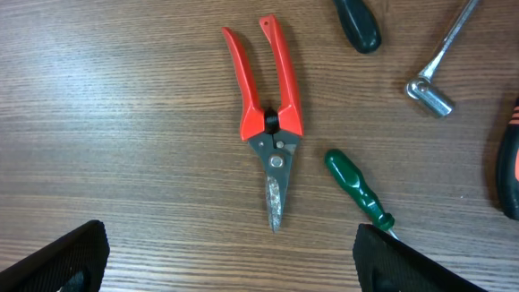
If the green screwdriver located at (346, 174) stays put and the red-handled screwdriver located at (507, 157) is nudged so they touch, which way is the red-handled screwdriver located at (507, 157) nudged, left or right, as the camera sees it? left
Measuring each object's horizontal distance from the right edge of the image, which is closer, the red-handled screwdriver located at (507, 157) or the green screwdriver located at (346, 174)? the red-handled screwdriver
